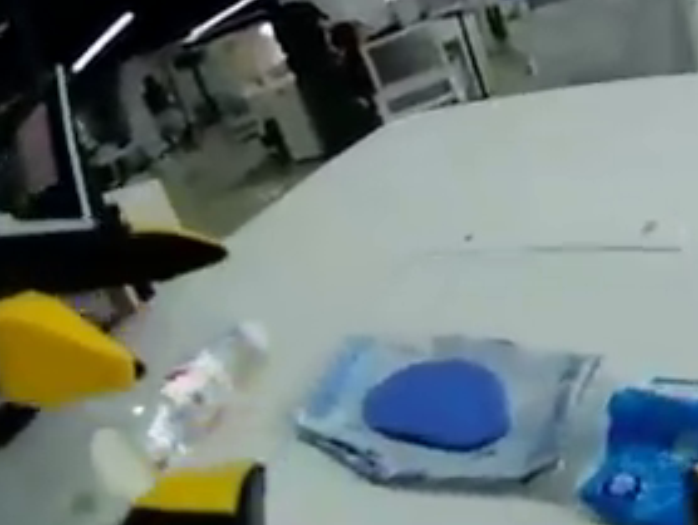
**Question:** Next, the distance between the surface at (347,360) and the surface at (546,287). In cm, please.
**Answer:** Somewhere around 17.9 cm.

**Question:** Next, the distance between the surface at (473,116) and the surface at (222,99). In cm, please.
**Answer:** Somewhere around 514.9 cm.

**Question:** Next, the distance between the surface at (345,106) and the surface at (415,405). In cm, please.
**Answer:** Somewhere around 371.8 cm.

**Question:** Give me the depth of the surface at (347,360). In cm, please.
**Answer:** 41.5 cm from the camera.

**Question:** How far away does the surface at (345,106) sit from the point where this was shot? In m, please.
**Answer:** The camera is 3.852 m from the surface at (345,106).

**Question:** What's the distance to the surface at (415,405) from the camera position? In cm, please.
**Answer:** Estimated at 35.6 cm.

